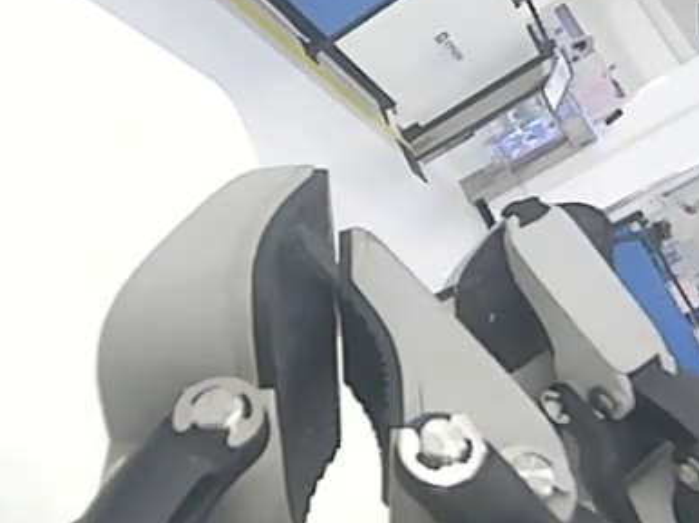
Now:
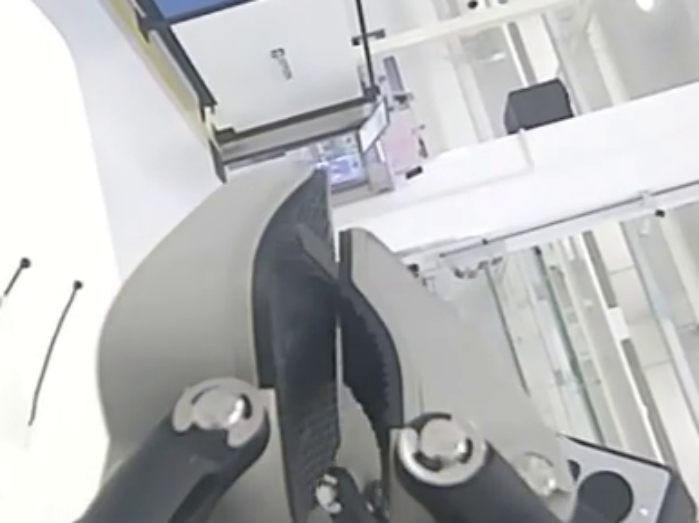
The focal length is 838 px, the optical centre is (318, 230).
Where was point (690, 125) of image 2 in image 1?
out of view
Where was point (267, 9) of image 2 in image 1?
out of view
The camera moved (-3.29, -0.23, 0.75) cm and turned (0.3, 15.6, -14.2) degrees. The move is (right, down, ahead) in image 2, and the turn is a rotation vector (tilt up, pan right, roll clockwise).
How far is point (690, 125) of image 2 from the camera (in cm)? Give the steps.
Same point in image 1: out of view, so can't triangulate
Depth by eye ≈ 295.8 cm
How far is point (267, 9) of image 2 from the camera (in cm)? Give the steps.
Same point in image 1: out of view, so can't triangulate
Depth by eye ≈ 368.0 cm
